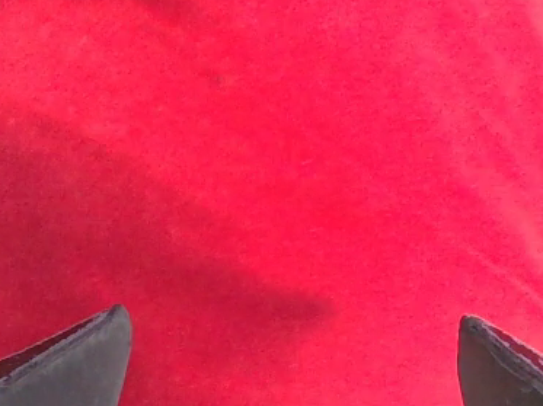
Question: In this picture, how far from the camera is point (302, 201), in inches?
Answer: Roughly 8.5 in

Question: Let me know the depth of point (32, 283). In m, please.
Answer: Roughly 0.174 m

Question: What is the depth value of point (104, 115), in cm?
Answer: Roughly 17.9 cm

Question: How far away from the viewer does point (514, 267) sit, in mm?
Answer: Roughly 282 mm

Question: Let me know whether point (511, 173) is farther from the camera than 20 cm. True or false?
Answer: True

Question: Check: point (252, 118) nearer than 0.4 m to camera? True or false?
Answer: True

